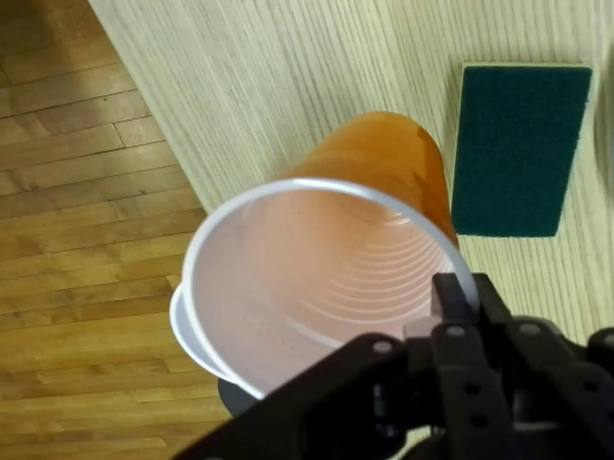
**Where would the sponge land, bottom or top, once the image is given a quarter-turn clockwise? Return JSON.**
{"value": "bottom"}

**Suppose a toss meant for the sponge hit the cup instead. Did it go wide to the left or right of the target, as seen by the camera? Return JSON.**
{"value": "left"}

